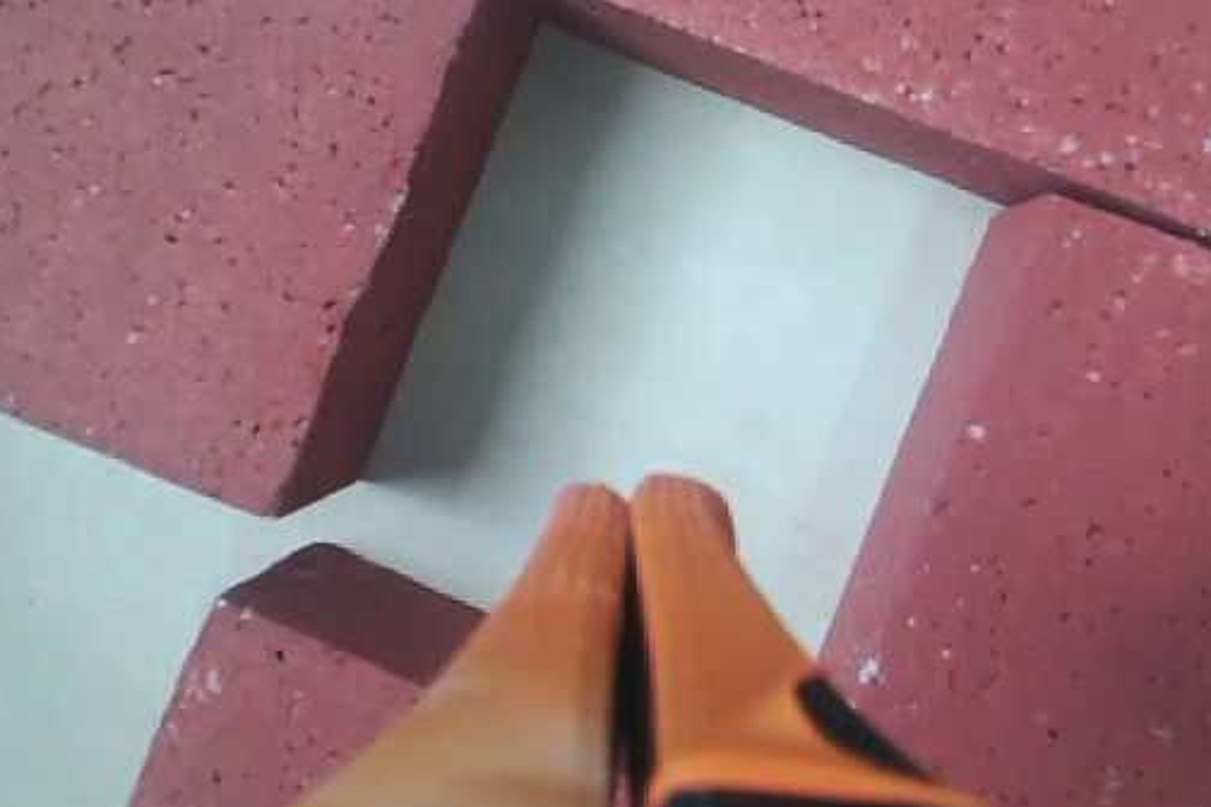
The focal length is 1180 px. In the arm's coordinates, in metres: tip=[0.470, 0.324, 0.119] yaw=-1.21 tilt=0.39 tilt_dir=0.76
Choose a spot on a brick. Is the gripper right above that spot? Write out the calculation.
Brick: pixel (198, 58)
Spot straight below the gripper: (724, 403)
Gap right in the picture ≈ -0.093 m
Gap up in the picture ≈ 0.066 m
Picture right, in the arm's axes = (cos(yaw), sin(yaw)) = (cos(-1.21), sin(-1.21)) = (0.353, -0.936)
Picture up, in the arm's axes = (-sin(yaw), cos(yaw)) = (0.936, 0.353)
Move = gap right * picture right + gap up * picture up = -0.093 * (0.353, -0.936) + 0.066 * (0.936, 0.353) = (0.029, 0.110) m
New position = tip + move = (0.470, 0.324) + (0.029, 0.110) = (0.499, 0.434) m
Length of the move = sqrt(0.029^2 + 0.110^2) = 0.114 m
Lined up (within 0.02 m)? 0.114 >= 0.02, so no
